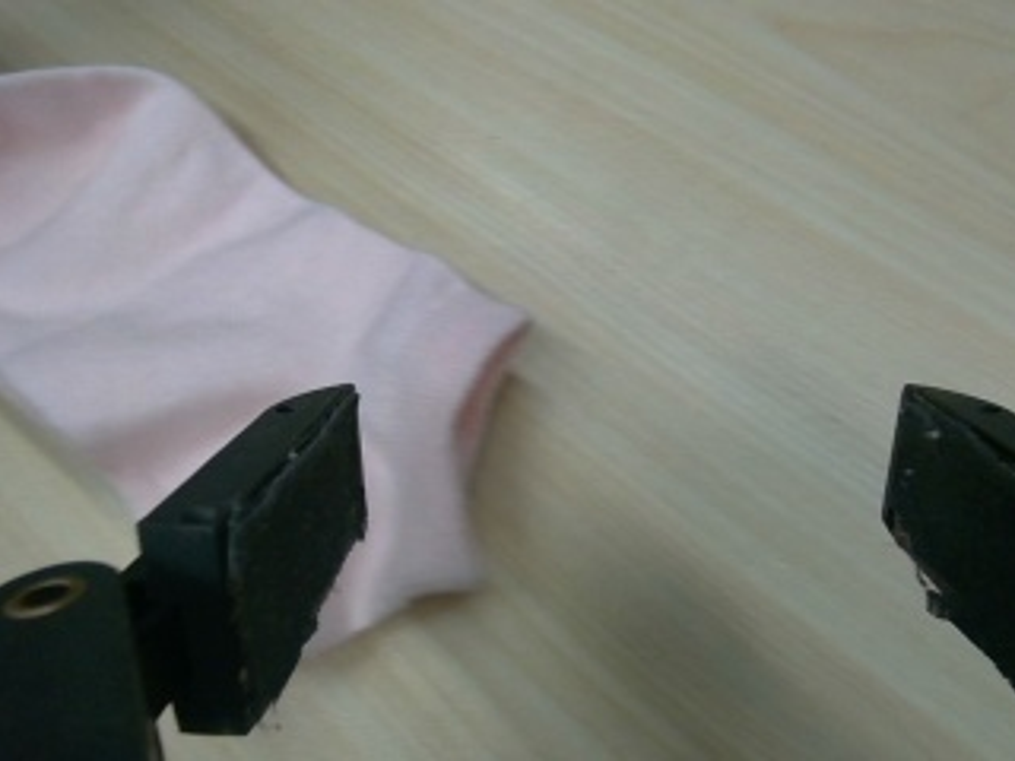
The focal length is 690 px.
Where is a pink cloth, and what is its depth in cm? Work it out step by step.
Position in the image: (157, 293)
Edges: (95, 462), (297, 197)
Span in the image = √((297 - 95)² + (462 - 197)²) = 333 px
True span ≈ 8.3 cm
Distance = focal length · true span / span in the image = 690 · 8.3 / 333 = 17.2 cm
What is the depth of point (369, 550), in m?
0.151
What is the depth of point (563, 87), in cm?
19.5
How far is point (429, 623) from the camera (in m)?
0.145
